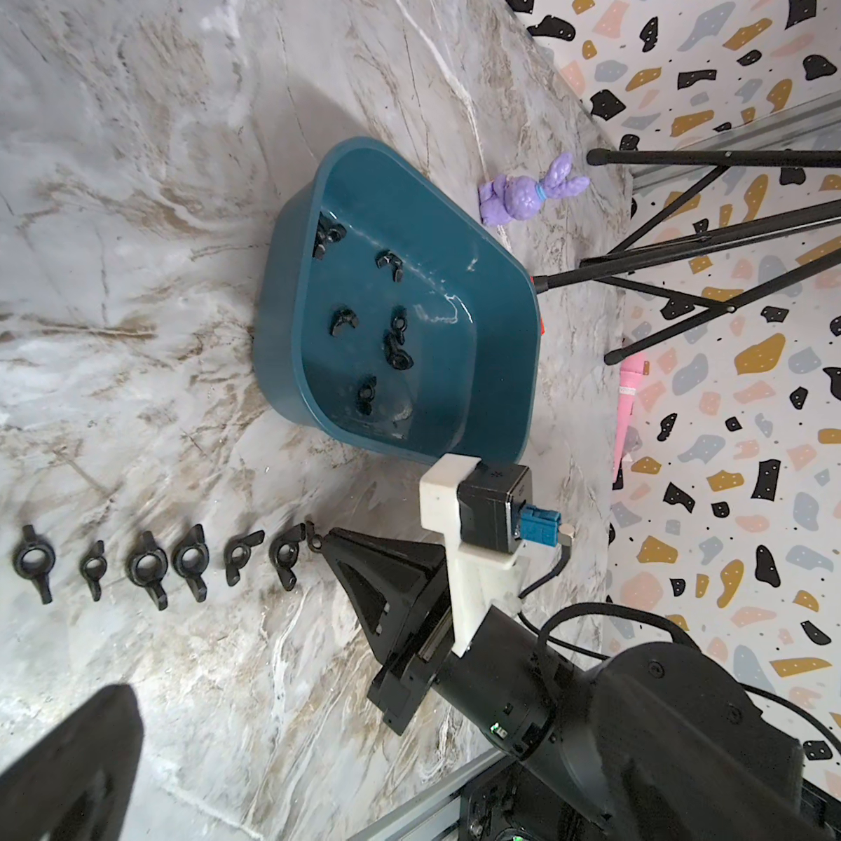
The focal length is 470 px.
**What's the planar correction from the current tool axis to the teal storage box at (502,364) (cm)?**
right: 11.9cm, down: 4.5cm

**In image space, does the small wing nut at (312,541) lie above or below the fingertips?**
above

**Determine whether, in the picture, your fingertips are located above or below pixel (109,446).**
below

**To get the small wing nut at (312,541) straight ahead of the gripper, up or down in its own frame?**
down

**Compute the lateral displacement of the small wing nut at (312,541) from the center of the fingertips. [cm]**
left: 3.8cm

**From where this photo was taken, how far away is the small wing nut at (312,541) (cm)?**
roughly 32.3cm

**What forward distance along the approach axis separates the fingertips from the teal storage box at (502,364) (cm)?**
roughly 33.4cm

